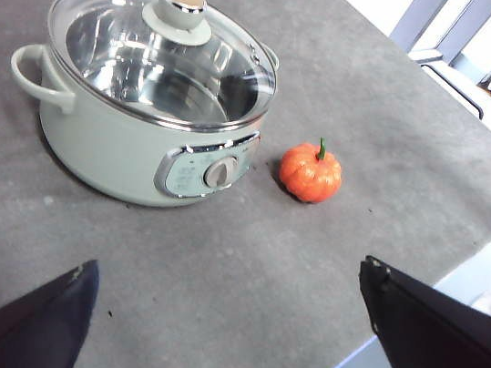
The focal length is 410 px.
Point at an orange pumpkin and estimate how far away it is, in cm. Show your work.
Pixel: (310, 173)
Edges: (294, 147), (327, 197)
Span in pixels = √((327 - 294)² + (197 - 147)²) = 60 px
Physical span ≈ 8.0 cm
Distance = focal length · physical span / span in pixels = 410 · 8.0 / 60 = 54.7 cm
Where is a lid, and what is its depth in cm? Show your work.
Pixel: (180, 39)
Edges: (49, 14), (274, 89)
Span in pixels = √((274 - 49)² + (89 - 14)²) = 237 px
Physical span ≈ 23.8 cm
Distance = focal length · physical span / span in pixels = 410 · 23.8 / 237 = 41.2 cm
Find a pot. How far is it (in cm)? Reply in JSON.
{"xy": [156, 91], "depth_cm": 53.1}
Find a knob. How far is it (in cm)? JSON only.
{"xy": [219, 174], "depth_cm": 41.8}
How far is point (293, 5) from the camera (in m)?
0.967
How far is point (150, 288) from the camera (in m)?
0.407
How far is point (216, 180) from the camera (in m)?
0.423
